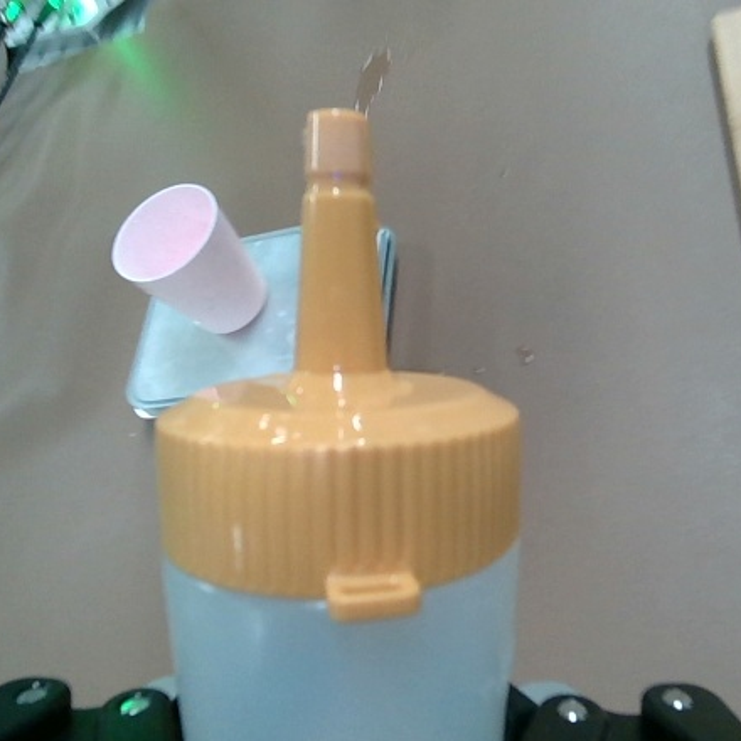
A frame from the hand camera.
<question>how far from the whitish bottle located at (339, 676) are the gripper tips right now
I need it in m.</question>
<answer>About 0.088 metres from the whitish bottle located at (339, 676).</answer>
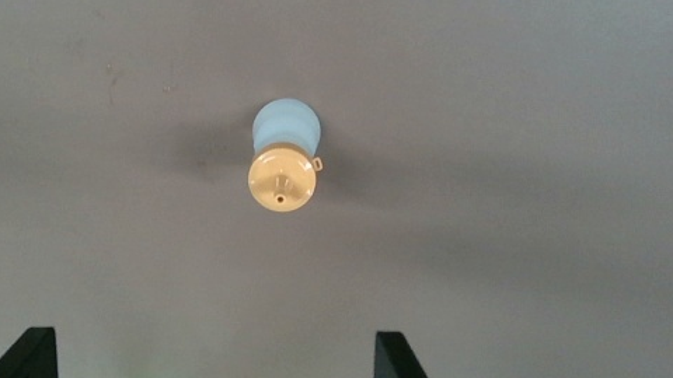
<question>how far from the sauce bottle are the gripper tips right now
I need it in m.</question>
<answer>About 0.261 metres from the sauce bottle.</answer>
